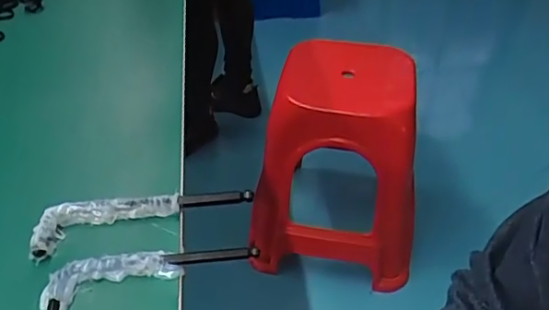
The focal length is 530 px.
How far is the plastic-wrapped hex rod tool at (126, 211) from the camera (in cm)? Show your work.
Opposite edges: (29, 254), (251, 190)
Real size across the view ≈ 19.3 cm
Size in pixels = √((251 - 29)² + (254 - 190)²) = 231 px
Depth = focal length × real size / size in pixels = 530 × 19.3 / 231 = 44.3 cm
